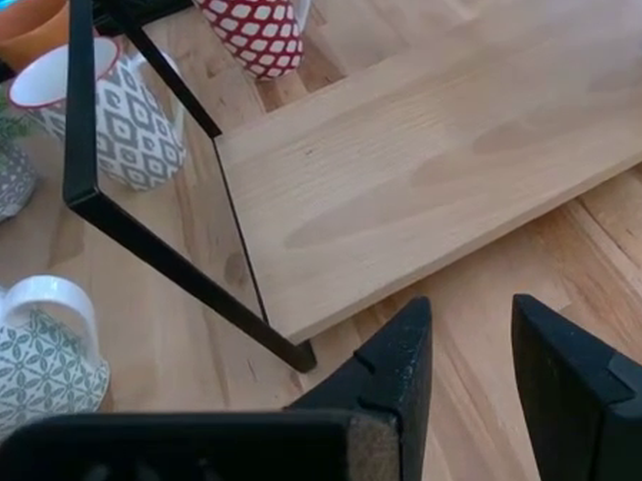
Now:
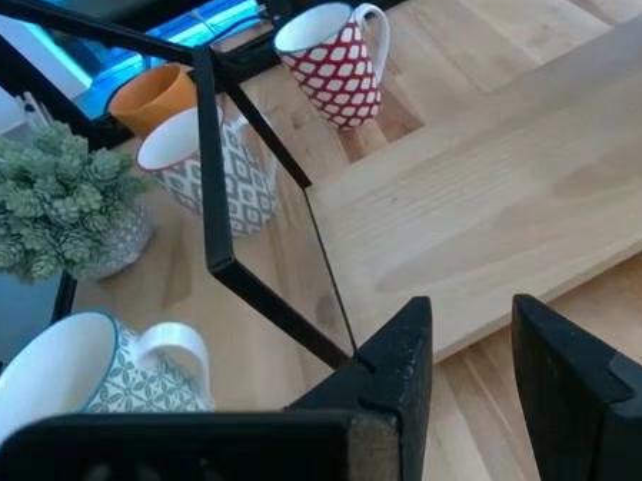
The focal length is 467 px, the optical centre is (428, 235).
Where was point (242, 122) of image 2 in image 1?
[140, 60]
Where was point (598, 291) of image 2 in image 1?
[512, 249]
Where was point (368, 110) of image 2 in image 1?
[288, 60]
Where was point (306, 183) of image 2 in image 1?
[215, 133]
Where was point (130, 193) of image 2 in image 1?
[5, 136]
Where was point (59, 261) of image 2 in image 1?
out of view
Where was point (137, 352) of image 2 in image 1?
[2, 309]
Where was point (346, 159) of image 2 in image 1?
[263, 110]
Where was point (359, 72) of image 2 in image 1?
[278, 16]
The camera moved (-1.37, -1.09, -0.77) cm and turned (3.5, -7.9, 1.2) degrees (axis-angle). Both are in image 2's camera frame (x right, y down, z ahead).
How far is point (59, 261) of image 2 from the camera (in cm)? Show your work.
Same point in image 1: out of view, so can't triangulate
Estimated depth ~ 39.3 cm
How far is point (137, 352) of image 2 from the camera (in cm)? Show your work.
Same point in image 1: (2, 309)
Lens distortion: small
With the camera's turn undone = (2, 309) rotated by (-3.5, 7.9, -1.2) degrees = (105, 337)
Parallax in x = 105 - 137 = -32 px
Pixels from centre = 105 - 428 = -323 px
Depth = (focal length * move right - pixels from centre * move ahead) / parallax = (467 * (-1.37) - (-323) * (-0.77)) / (-32) = (-639.79 - 248.71) / (-32) = -888.5 / (-32) = 27.8 cm
